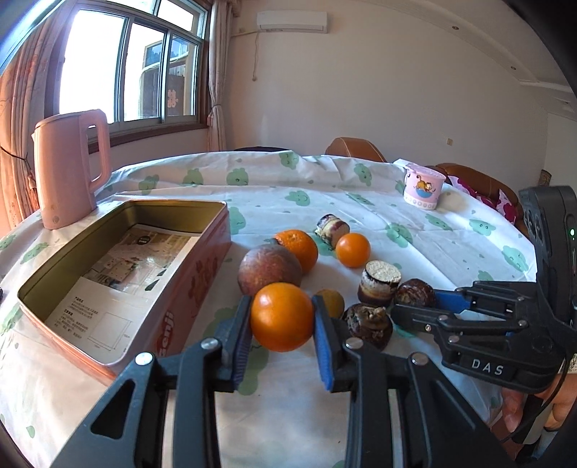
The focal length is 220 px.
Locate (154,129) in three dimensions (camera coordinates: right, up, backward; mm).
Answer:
(-957, 881, -1279)

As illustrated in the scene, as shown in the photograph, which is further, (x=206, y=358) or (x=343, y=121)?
(x=343, y=121)

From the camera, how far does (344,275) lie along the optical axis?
0.207m

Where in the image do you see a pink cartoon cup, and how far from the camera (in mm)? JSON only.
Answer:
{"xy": [424, 189], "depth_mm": 393}

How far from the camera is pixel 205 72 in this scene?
167.4 cm

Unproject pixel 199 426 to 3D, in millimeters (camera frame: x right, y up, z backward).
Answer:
(-21, -46, -39)

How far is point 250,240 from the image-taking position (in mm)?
252

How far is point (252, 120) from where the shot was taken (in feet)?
7.434

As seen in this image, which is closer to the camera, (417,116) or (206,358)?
(206,358)

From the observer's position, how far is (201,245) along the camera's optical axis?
0.161m

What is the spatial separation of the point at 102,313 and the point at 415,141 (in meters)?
2.927

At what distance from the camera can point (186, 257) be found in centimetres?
13.9

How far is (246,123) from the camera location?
7.505 ft

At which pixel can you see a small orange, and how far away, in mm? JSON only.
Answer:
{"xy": [281, 320], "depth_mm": 94}

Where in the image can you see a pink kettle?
[69, 166]

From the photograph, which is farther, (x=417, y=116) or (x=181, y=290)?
(x=417, y=116)

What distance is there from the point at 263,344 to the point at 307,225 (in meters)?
0.208

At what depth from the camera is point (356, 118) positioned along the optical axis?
82.35 inches

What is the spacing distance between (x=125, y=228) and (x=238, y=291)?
187 millimetres

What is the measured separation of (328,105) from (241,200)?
2.345 metres

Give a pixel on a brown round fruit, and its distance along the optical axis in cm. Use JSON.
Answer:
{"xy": [269, 268], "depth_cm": 14.3}

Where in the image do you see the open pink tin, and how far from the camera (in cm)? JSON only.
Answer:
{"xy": [202, 274], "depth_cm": 16.4}
